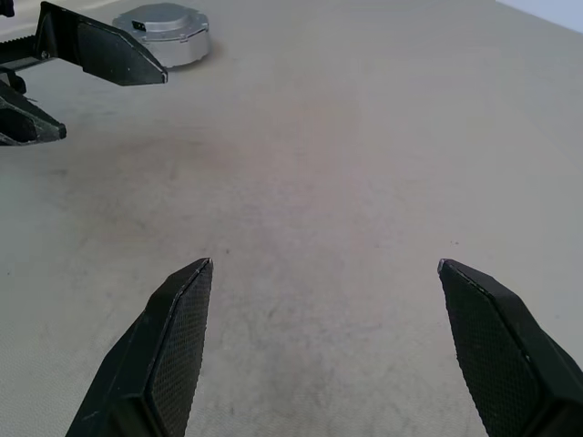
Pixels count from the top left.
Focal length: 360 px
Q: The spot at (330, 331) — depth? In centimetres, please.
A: Depth: 16.4cm.
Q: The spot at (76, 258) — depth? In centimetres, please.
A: Depth: 19.0cm.
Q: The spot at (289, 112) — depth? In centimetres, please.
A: Depth: 30.8cm.
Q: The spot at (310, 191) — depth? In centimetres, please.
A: Depth: 23.4cm.
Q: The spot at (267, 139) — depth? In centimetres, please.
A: Depth: 27.6cm.
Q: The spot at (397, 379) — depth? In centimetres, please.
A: Depth: 15.0cm.
